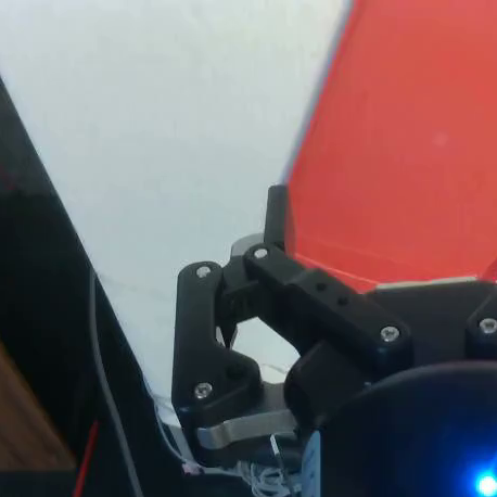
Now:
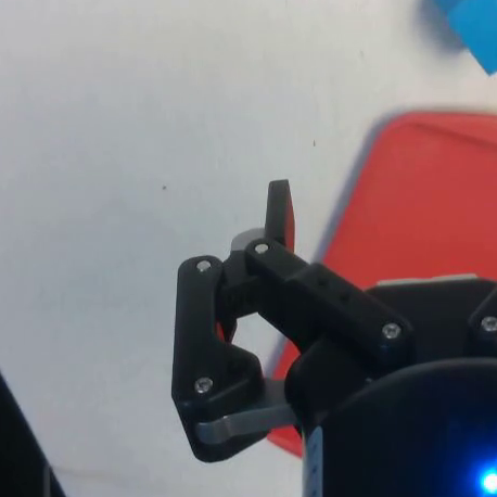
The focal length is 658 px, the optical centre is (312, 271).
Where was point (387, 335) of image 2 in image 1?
moved
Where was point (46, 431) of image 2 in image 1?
[88, 236]
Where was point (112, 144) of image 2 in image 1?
out of view
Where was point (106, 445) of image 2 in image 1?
[142, 254]
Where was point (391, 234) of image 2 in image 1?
[397, 45]
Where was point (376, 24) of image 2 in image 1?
out of view
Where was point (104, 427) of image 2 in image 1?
[139, 235]
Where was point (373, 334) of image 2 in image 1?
moved
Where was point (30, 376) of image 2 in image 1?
[73, 179]
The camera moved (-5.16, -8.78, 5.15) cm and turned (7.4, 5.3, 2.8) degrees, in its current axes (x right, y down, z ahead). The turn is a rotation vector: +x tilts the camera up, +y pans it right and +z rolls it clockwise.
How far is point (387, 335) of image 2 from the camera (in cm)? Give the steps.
In image 1: it moved, so can't triangulate
Depth ~ 13.3 cm
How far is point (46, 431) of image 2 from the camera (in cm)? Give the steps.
In image 1: (88, 236)
Lens distortion: small
Without the rotation = (88, 236) rotated by (-7.4, -5.3, -2.8) degrees = (18, 334)
Shift in y = 334 - 431 = -97 px
Pixels from centre = 334 - 271 = 63 px
Depth = (focal length * move down - pixels from centre * move ahead) / shift = (658 * (-8.78) - 63 * 5.15) / (-97) = (-5777.24 - 324.45) / (-97) = -6101.69 / (-97) = 62.9 cm
